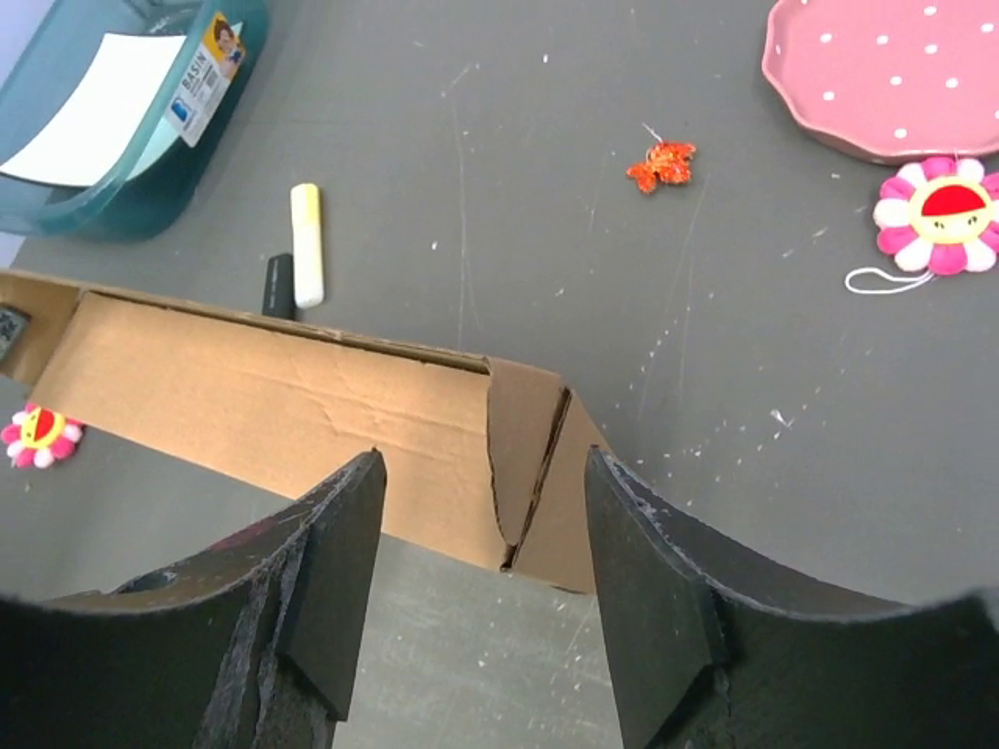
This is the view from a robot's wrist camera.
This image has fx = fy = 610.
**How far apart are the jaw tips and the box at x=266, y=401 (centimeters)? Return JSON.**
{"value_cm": 12}

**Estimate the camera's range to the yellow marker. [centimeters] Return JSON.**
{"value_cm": 50}

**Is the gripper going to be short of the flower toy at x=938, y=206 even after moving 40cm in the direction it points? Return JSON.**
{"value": false}

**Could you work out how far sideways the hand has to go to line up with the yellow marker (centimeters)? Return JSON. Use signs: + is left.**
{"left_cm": 15}

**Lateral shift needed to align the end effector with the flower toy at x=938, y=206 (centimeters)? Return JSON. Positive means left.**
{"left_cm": -25}

